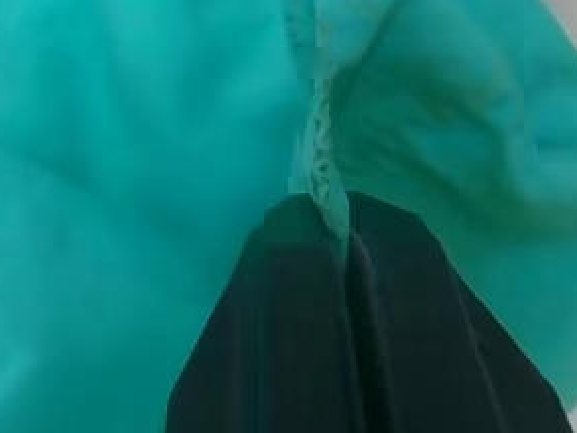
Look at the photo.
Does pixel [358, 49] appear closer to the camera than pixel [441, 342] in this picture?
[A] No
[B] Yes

A

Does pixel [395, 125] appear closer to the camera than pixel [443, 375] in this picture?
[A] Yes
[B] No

B

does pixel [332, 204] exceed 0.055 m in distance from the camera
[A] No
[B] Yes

B

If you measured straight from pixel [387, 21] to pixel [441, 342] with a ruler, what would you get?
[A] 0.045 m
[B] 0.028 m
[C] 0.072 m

A

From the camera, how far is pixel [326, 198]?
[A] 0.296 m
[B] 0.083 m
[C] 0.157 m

B

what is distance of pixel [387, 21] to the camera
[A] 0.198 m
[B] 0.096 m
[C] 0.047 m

B

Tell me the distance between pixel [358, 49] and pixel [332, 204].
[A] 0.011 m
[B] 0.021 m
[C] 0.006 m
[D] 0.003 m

B

